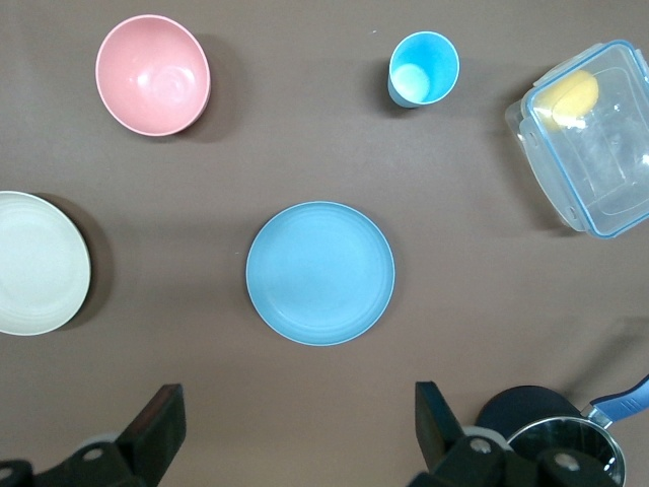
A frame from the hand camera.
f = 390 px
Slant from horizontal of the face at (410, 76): 1 deg
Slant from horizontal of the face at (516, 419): 87 deg
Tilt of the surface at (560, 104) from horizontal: 5 deg
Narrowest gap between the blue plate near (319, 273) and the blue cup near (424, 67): 0.140 m
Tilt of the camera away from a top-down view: 8 deg
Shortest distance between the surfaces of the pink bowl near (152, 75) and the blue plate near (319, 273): 0.159 m
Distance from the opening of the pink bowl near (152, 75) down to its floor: 0.037 m
